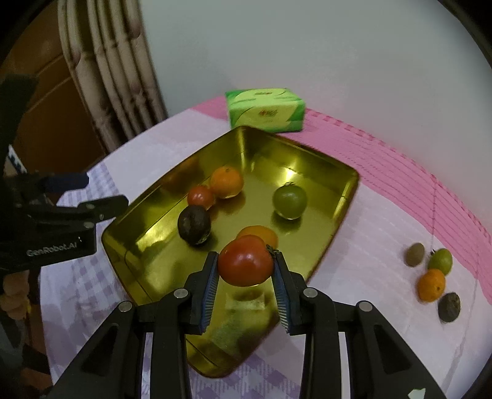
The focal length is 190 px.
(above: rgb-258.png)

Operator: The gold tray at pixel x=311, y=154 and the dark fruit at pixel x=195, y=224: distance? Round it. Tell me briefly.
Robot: roughly 6 inches
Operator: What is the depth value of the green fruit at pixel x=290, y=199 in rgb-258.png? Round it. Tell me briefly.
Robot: Close to 7 inches.
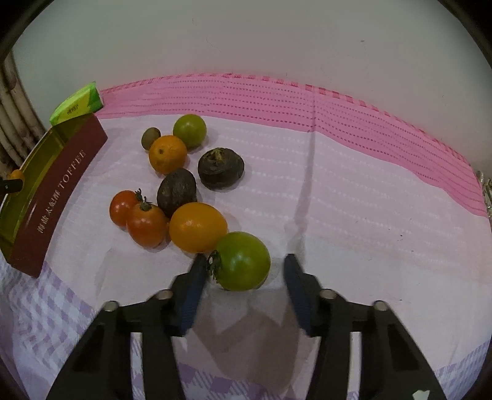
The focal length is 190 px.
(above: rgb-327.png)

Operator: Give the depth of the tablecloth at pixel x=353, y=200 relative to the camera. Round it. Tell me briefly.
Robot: Roughly 6 inches.
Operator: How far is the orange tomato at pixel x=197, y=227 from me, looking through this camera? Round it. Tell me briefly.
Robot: Maybe 4 inches.
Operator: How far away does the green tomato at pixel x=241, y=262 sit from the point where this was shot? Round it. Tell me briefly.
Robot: Looks like 4 inches.
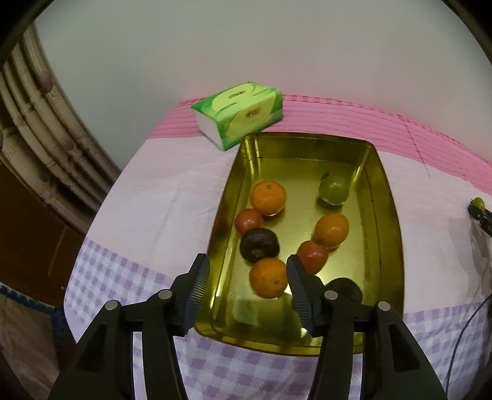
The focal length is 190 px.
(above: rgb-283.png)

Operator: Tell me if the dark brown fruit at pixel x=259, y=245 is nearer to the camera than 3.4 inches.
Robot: No.
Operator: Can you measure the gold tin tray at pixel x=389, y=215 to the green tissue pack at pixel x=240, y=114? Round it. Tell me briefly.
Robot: I get 9 inches.
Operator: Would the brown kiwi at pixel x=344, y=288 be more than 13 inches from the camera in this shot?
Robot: No.
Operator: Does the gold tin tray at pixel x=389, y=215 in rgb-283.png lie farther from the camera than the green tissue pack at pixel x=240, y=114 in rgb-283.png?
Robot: No.
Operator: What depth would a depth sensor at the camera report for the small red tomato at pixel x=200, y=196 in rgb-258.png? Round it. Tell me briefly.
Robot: The depth is 8 inches.
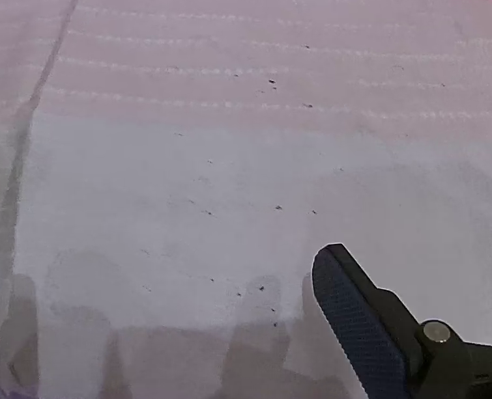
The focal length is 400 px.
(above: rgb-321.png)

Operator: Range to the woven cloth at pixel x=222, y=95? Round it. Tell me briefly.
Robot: Estimated at 7 inches.
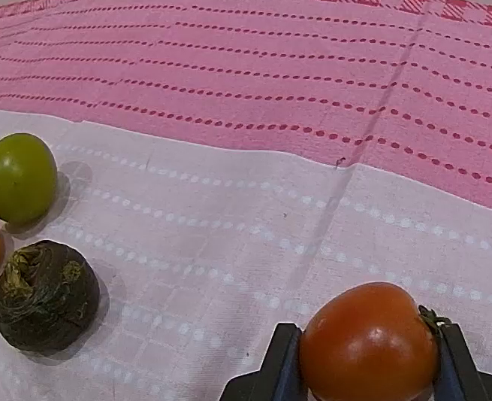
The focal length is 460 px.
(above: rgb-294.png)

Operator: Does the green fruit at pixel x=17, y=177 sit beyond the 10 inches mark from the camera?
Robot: No.
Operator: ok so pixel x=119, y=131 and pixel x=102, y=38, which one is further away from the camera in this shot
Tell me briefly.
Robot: Pixel x=102, y=38 is further away.
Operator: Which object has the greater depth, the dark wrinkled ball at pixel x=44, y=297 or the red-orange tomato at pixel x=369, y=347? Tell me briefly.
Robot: The dark wrinkled ball is further away.
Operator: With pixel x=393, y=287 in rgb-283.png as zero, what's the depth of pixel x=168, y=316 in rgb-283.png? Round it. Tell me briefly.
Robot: -2 inches, approximately.
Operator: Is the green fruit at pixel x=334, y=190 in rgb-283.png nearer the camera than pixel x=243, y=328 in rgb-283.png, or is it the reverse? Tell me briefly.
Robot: I'd say pixel x=243, y=328 in rgb-283.png.
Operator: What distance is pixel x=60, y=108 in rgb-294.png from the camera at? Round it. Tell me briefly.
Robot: The camera is 9 inches from pixel x=60, y=108 in rgb-294.png.
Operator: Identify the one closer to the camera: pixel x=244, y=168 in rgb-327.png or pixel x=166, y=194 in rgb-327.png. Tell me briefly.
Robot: That's pixel x=166, y=194 in rgb-327.png.
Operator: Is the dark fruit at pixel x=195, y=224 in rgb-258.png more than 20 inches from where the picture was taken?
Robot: No.
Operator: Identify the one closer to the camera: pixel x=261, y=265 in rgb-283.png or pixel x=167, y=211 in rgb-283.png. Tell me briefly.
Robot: Pixel x=261, y=265 in rgb-283.png, I think.
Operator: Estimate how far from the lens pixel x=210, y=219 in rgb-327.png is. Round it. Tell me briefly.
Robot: Its depth is about 5 inches.
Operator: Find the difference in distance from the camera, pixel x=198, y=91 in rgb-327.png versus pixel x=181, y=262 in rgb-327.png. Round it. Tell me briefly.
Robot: About 5 inches.
